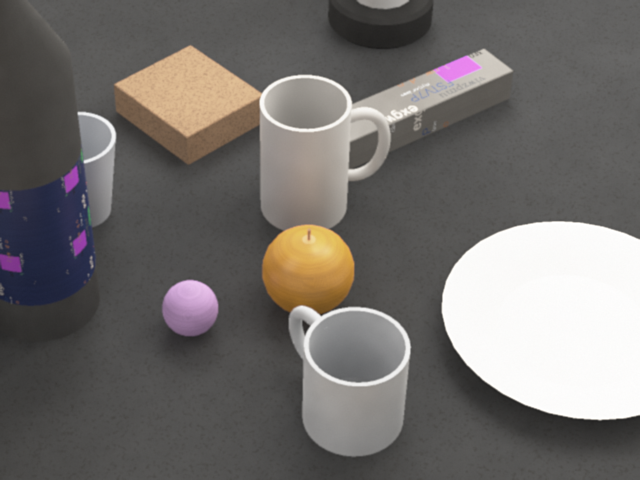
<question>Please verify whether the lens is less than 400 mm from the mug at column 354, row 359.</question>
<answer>no</answer>
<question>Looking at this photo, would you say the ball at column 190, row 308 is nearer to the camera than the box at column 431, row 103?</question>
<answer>yes</answer>
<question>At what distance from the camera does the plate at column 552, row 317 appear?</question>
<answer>roughly 1102 mm</answer>
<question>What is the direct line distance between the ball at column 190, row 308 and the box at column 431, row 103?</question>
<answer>roughly 328 mm</answer>
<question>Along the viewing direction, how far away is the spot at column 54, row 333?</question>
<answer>roughly 1073 mm</answer>
